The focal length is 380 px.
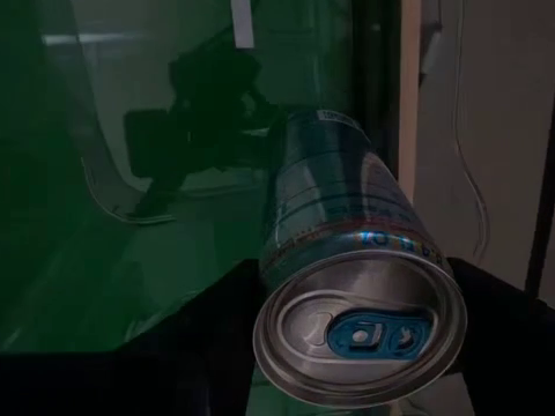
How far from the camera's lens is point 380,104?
20.8cm

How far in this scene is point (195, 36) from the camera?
18.8cm

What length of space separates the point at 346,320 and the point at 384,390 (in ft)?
0.077

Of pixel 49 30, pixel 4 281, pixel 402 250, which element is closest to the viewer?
pixel 402 250

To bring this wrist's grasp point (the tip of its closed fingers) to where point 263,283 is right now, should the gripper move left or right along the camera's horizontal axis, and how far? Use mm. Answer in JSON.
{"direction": "left", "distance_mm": 23}

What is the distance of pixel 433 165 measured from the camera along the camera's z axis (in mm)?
947

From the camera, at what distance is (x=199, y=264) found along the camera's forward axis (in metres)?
0.223

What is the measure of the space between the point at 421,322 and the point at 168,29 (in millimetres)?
174

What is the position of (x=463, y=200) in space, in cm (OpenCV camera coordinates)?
(52.3, -2.1, 100.7)

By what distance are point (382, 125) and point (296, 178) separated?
0.119 m

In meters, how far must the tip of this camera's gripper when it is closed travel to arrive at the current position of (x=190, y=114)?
0.129

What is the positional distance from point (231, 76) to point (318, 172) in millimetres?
108

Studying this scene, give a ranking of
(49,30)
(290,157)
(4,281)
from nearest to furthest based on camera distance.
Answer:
(290,157)
(49,30)
(4,281)

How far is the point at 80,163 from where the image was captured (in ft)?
0.639

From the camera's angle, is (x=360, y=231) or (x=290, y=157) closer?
(x=360, y=231)

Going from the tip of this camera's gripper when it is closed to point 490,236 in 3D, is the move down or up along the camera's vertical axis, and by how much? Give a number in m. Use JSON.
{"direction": "down", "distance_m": 0.069}

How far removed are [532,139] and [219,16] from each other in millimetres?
1159

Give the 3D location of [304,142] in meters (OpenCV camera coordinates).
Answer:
(0.010, -0.024, 0.139)

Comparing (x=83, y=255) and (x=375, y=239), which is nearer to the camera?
(x=375, y=239)

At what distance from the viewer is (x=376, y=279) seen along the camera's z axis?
8.1 centimetres

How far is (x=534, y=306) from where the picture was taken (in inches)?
2.72

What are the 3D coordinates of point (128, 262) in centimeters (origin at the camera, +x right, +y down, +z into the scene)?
(-8.2, 3.1, 21.5)

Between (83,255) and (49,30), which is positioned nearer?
(49,30)

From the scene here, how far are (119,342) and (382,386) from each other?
18.7cm

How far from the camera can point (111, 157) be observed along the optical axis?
196 mm

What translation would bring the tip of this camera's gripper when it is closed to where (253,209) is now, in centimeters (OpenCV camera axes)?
(-3.3, -1.8, 11.1)

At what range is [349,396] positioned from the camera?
3.56 inches
